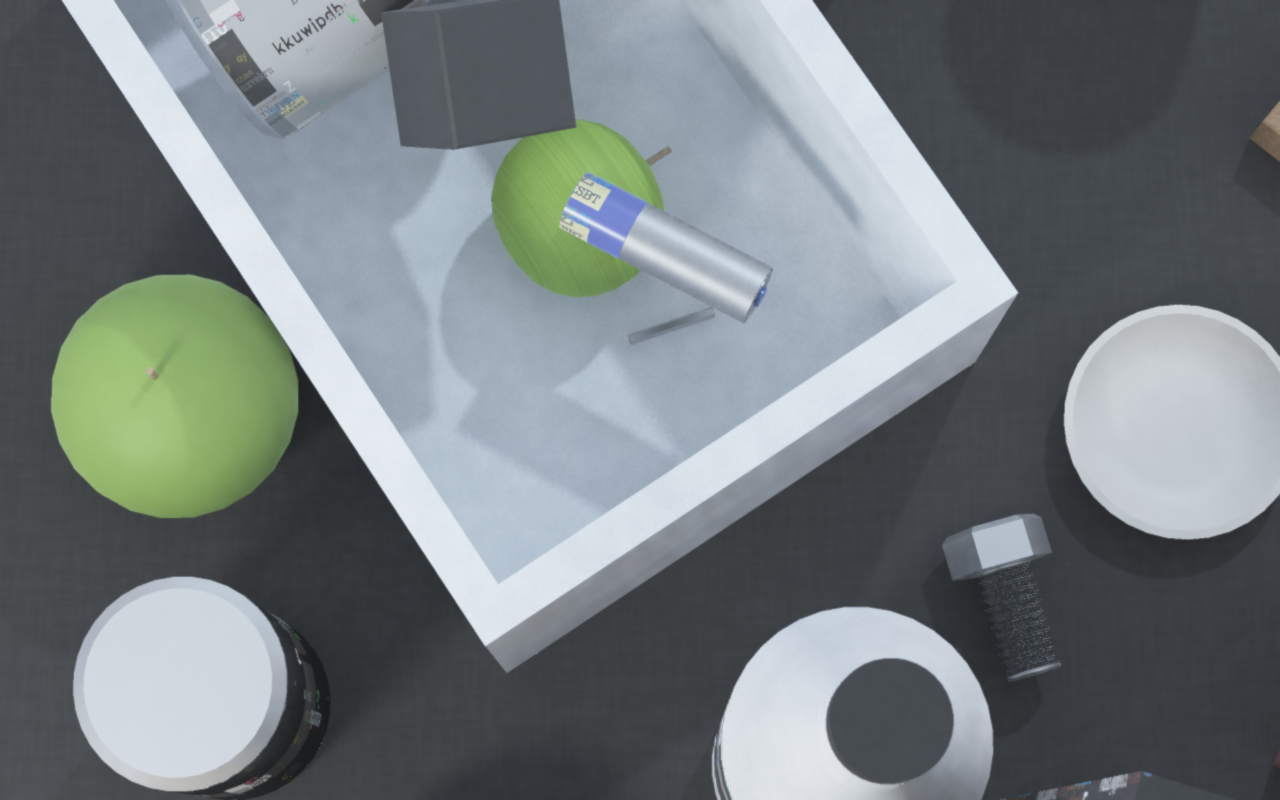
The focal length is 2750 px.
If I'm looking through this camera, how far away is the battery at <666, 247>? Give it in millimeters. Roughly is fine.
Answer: 903 mm.
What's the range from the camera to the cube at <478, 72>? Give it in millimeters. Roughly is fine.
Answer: 869 mm.
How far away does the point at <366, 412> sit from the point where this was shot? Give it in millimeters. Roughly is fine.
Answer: 860 mm.
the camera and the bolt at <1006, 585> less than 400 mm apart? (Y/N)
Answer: N.
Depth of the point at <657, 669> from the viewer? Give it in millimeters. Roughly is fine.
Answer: 965 mm.
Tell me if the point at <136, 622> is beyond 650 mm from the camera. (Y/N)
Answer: Y.
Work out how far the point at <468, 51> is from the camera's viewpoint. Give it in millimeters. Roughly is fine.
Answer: 866 mm.
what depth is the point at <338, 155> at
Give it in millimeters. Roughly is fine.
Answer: 994 mm.
